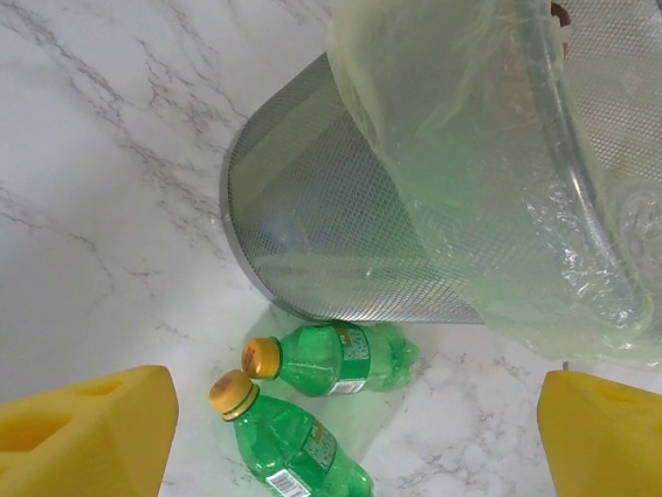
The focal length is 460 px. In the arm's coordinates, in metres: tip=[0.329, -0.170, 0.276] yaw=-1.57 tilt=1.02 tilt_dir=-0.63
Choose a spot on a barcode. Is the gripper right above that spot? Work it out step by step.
Barcode: pixel (287, 485)
Where the gripper would land: (64, 369)
Gap right in the image ≈ 0.136 m
Gap up in the image ≈ -0.077 m
Image right, in the arm's axes = (cos(yaw), sin(yaw)) = (cos(-1.57), sin(-1.57)) = (0.001, -1.000)
Image up, in the arm's axes = (-sin(yaw), cos(yaw)) = (1.000, 0.001)
Move = gap right * image right + gap up * image up = 0.136 * (0.001, -1.000) + (-0.077) * (1.000, 0.001) = (-0.077, -0.136) m
Goal = tip + move = (0.329, -0.170) + (-0.077, -0.136) = (0.252, -0.306) m
Distance to move = sqrt((-0.077)^2 + (-0.136)^2) = 0.156 m
Lined up (within 0.02 m)? 0.156 >= 0.02, so no
